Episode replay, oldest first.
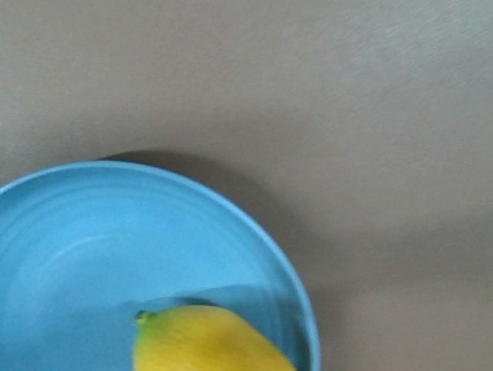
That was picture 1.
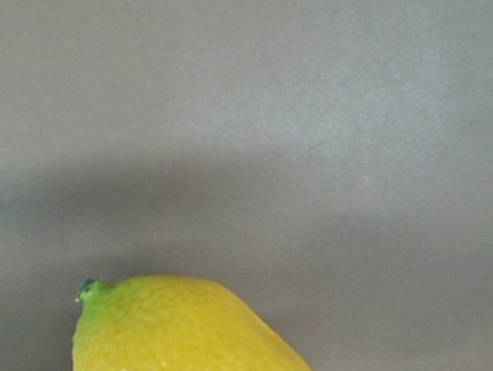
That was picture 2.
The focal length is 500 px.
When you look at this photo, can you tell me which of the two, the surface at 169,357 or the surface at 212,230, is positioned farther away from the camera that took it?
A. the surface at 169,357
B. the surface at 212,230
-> B
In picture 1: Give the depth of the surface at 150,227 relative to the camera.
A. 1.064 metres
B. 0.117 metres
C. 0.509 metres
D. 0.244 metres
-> D
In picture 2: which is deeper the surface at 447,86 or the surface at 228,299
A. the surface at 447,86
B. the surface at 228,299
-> A
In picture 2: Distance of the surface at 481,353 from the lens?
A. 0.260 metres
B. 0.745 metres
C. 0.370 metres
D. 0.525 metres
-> A
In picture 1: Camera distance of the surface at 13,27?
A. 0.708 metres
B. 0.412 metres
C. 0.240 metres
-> C
